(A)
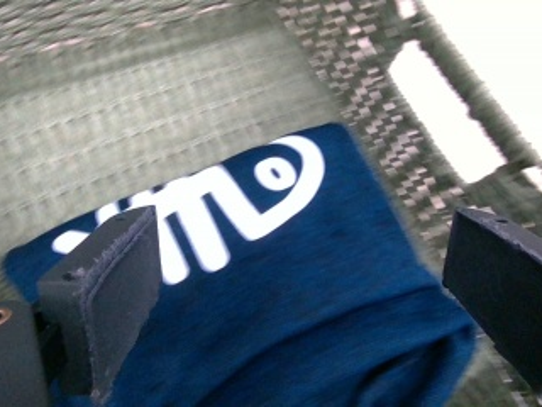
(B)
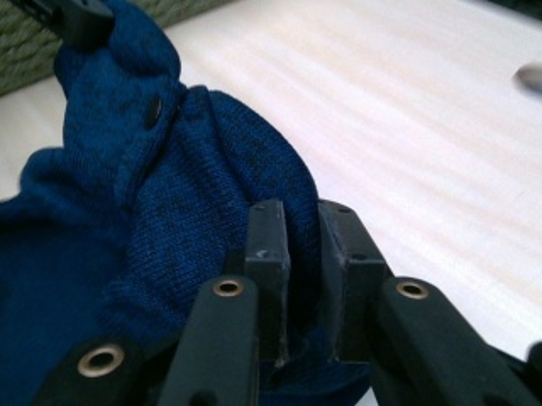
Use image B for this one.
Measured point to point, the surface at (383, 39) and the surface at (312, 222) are 30.7 cm apart.
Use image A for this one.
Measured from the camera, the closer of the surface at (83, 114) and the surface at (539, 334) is the surface at (539, 334).
